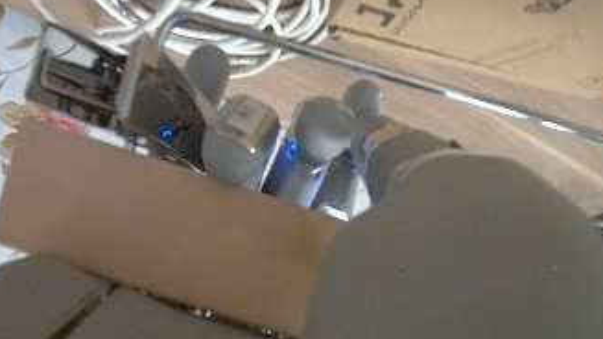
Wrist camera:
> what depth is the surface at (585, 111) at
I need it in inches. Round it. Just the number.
15
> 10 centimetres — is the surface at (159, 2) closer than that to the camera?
Nope.
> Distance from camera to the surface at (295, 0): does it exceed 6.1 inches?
Yep.
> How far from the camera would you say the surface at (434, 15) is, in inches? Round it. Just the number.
7
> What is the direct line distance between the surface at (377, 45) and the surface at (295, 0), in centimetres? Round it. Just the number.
11
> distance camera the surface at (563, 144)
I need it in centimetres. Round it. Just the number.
46
